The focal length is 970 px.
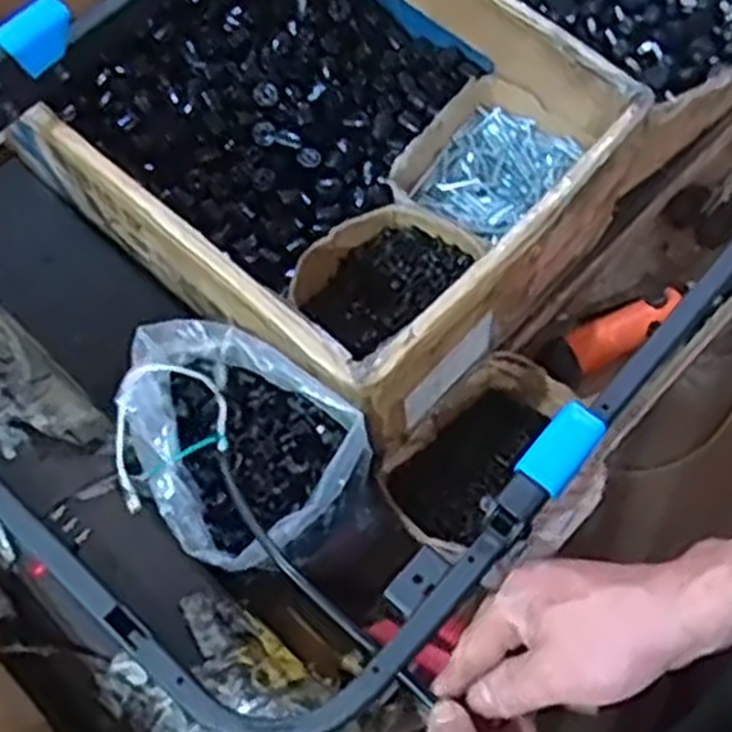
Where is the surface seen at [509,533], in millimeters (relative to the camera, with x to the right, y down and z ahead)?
(81, 94, 548)

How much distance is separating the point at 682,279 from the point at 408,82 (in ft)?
1.069

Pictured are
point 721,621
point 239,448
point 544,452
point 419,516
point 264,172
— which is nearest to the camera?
point 721,621

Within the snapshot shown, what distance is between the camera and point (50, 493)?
633 millimetres

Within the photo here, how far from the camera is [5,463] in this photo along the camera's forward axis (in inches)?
24.95

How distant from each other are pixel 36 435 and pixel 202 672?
191 mm

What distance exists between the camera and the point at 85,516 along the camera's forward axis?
2.040ft

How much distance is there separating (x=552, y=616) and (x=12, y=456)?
1.173 feet

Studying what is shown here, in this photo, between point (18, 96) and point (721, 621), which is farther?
point (18, 96)

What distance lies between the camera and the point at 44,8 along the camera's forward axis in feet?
2.265

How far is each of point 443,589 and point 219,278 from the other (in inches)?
11.22

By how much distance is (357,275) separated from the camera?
2.735 feet

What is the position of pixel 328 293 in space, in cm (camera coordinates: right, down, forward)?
(-3.2, -6.2, 82.6)

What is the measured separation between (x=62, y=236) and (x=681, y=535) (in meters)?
1.083

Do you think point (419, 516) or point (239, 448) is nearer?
point (239, 448)

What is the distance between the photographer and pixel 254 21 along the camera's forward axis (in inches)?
37.40

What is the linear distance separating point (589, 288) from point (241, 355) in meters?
0.374

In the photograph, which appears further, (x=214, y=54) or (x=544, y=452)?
(x=214, y=54)

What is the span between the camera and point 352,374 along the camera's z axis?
0.660 metres

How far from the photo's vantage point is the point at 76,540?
1.949 feet

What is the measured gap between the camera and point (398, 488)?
0.802m

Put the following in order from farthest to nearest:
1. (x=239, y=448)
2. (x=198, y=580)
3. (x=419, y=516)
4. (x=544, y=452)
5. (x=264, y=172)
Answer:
(x=264, y=172), (x=419, y=516), (x=239, y=448), (x=198, y=580), (x=544, y=452)

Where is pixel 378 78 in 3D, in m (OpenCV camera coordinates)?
(0.011, -0.270, 0.902)
